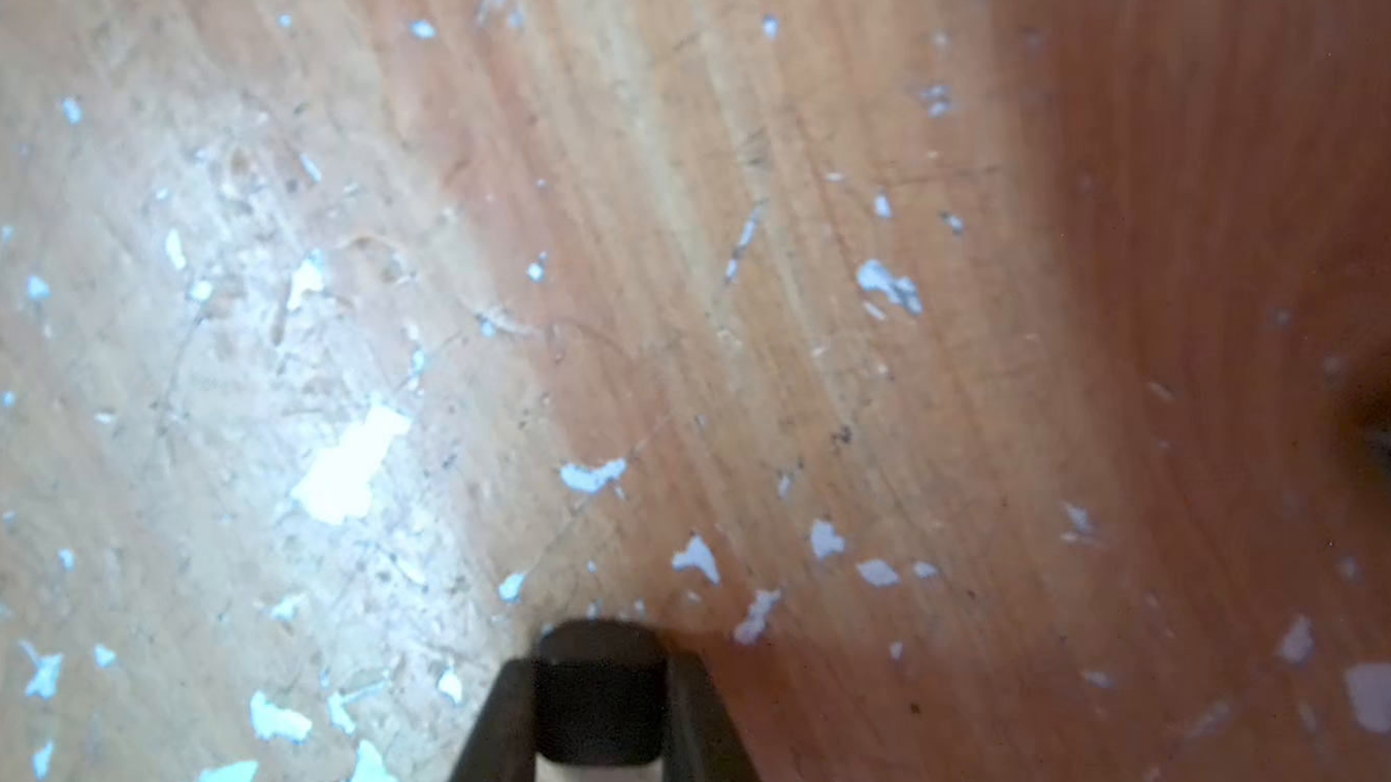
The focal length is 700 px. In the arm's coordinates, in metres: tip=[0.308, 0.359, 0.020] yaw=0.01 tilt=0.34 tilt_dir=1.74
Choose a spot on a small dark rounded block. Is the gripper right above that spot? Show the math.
Small dark rounded block: at (600, 710)
Going straight down, the gripper lands at: (607, 698)
Error right in the image ≈ -0.001 m
Error up in the image ≈ 0.000 m
Image right, in the arm's axes = (cos(yaw), sin(yaw)) = (cos(0.01), sin(0.01)) = (1.000, 0.010)
Image up, in the arm's axes = (-sin(yaw), cos(yaw)) = (-0.010, 1.000)
Move = error right × image right + error up × image up = -0.001 × (1.000, 0.010) + 0.000 × (-0.010, 1.000) = (-0.001, 0.000) m
Goal = tip + move = (0.308, 0.359) + (-0.001, 0.000) = (0.307, 0.359) m
Length of the move = √((-0.001)² + 0.000²) = 0.001 m
Lined up (within 0.02 m)? 0.001 < 0.02, so yes
